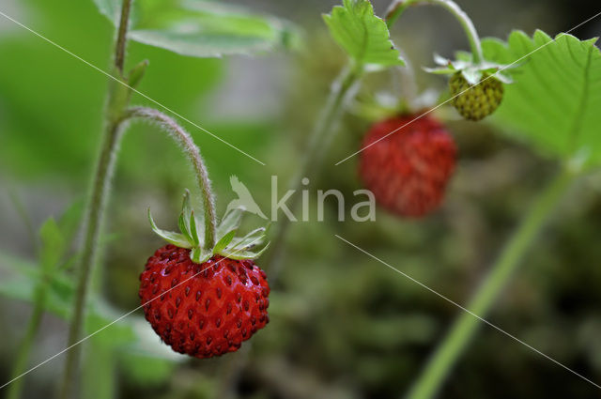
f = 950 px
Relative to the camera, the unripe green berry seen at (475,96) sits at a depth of 92 mm.
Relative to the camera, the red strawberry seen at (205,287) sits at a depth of 88 mm.
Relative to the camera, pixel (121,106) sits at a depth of 91 mm.
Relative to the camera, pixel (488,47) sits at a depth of 101 mm.
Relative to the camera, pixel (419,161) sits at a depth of 118 mm.
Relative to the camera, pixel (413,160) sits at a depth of 118 mm.
